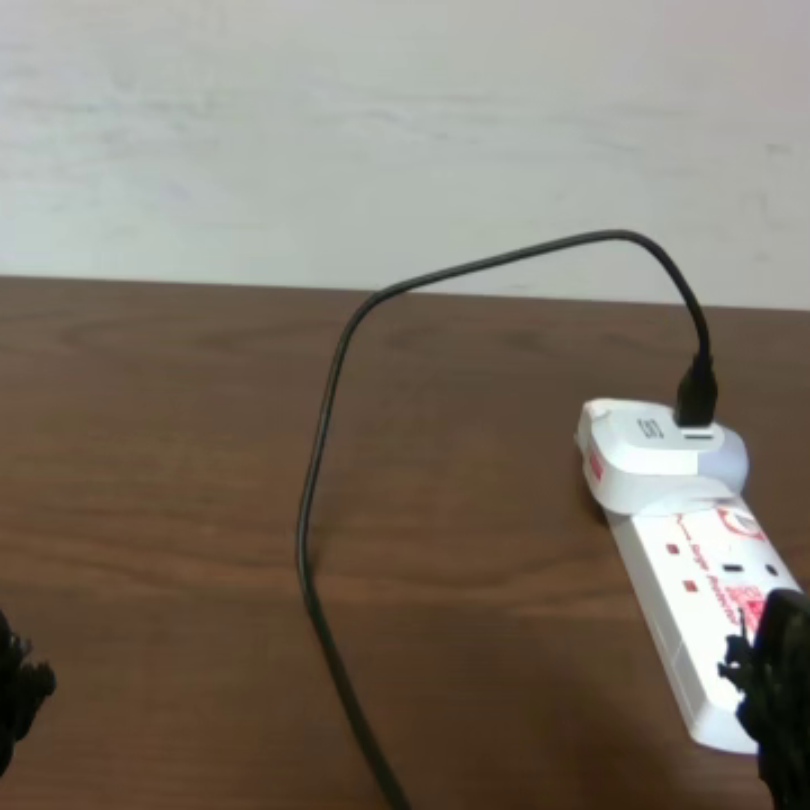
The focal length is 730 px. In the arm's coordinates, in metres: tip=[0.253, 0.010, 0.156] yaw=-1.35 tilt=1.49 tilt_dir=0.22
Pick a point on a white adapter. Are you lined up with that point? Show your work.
White adapter: at (662, 469)
Going straight down, the gripper lands: below the image
Gap right in the image ≈ 0.132 m
Gap up in the image ≈ 0.207 m
Image right, in the arm's axes = (cos(yaw), sin(yaw)) = (cos(-1.35), sin(-1.35)) = (0.219, -0.976)
Image up, in the arm's axes = (-sin(yaw), cos(yaw)) = (0.976, 0.219)
Move = gap right · image right + gap up · image up = 0.132 · (0.219, -0.976) + 0.207 · (0.976, 0.219) = (0.231, -0.083) m
Goal = tip + move = (0.253, 0.010) + (0.231, -0.083) = (0.484, -0.073) m
Length of the move = √(0.231² + (-0.083)²) = 0.245 m
Lined up (within 0.02 m)? 0.245 ≥ 0.02, so no
